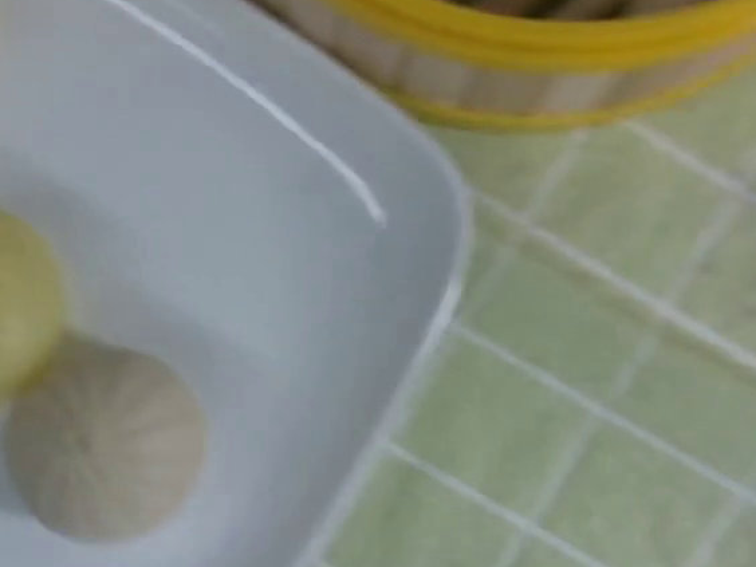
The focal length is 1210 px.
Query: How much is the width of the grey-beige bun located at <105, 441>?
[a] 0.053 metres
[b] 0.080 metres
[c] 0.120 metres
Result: a
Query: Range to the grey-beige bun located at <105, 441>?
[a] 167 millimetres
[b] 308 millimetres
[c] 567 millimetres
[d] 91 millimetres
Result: b
